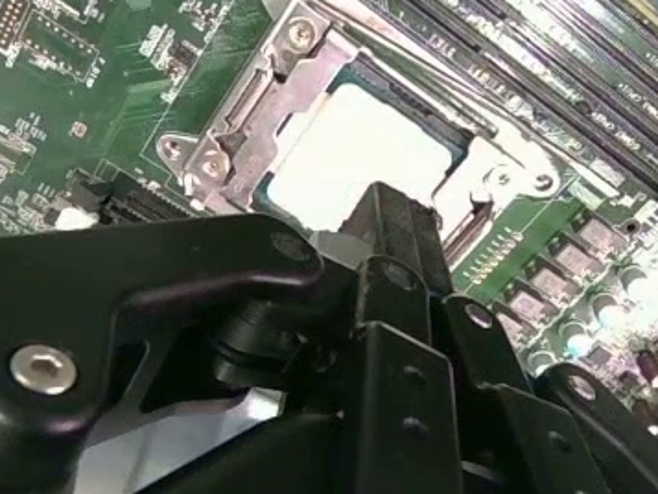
Pixel (563, 325) to pixel (386, 491), how far in m? Answer in JSON. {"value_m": 0.184}
How far is it from pixel (559, 91) over to pixel (540, 297) in m? Answer in JSON. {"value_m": 0.067}
Please report the distance between the lens and pixel (386, 491). Measure in m. Answer in JSON. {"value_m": 0.071}
How far is pixel (469, 399) from pixel (222, 115) in m? Answer in JSON. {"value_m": 0.129}
In this image, is pixel (540, 297) over 0.3 m away from the camera? Answer in JSON. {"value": false}
